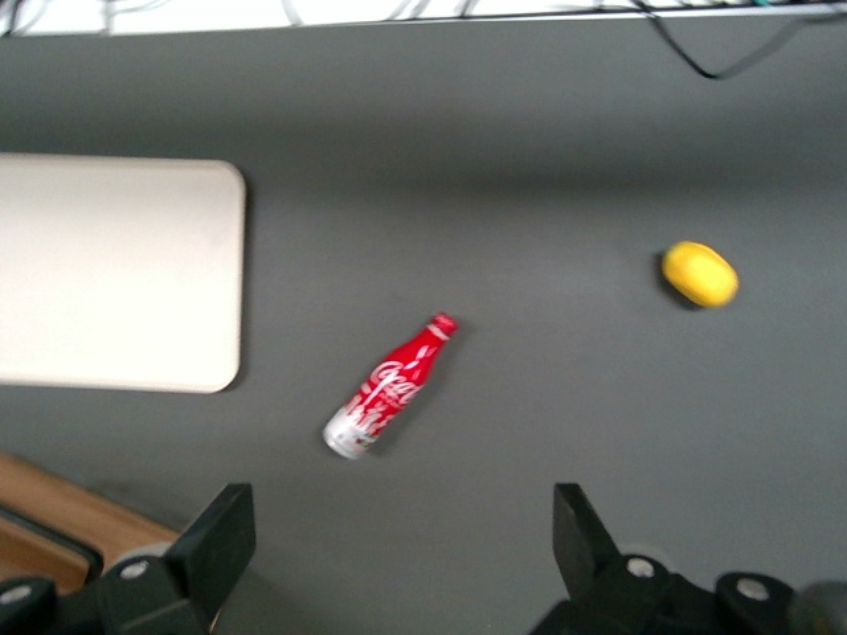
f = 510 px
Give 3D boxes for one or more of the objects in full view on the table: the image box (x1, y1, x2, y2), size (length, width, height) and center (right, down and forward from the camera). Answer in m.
1. yellow lemon: [662, 241, 738, 308], [0.080, 0.052, 0.047], [0.296, -0.047, 0.553] m

